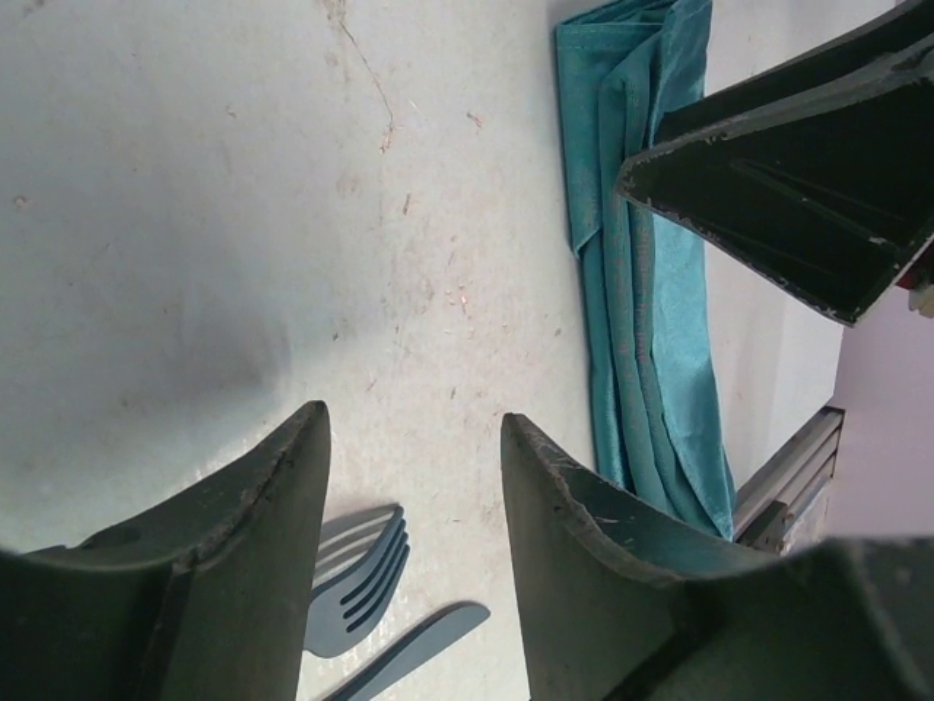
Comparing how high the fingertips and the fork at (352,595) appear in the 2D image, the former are higher.
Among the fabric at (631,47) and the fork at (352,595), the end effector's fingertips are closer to the fork.
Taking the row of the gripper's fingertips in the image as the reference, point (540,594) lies below it.
